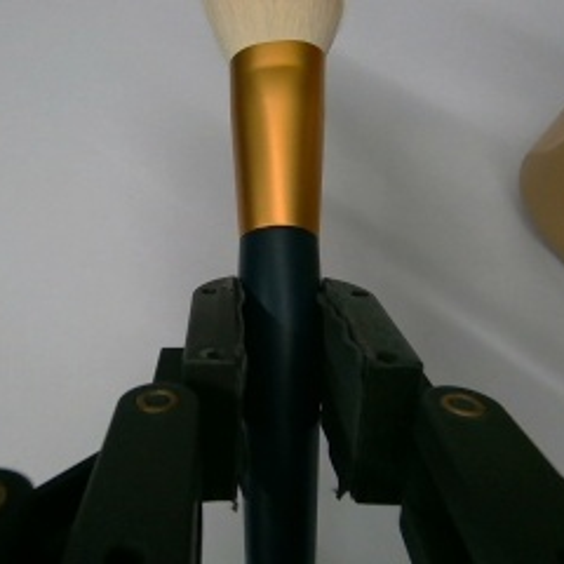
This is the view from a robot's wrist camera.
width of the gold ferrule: 17 mm
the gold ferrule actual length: 33 mm
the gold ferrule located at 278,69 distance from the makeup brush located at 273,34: 7 mm
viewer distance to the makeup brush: 92 mm
